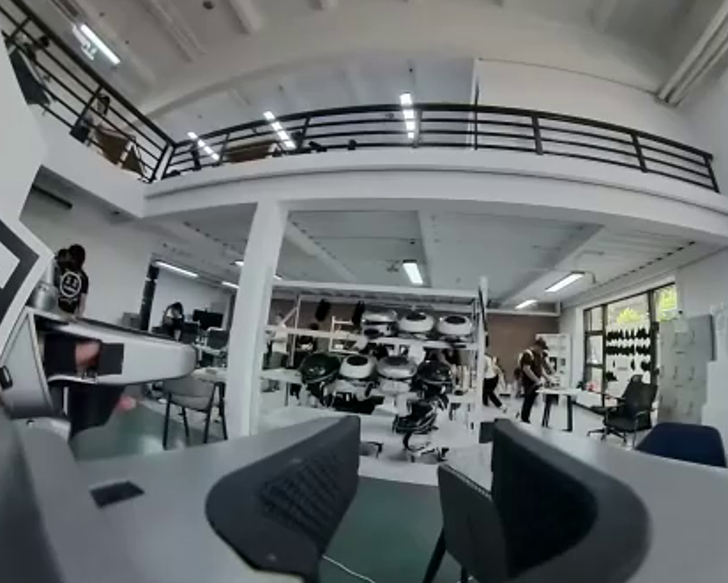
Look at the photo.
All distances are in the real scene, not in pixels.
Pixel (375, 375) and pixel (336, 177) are 189 centimeters apart.
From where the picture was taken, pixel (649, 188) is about 154 centimeters away.
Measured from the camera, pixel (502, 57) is 268 centimeters away.
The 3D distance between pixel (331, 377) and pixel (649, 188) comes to 354 centimeters.
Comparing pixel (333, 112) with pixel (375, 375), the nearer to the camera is pixel (375, 375).
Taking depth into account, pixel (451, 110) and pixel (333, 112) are 146 centimeters apart.
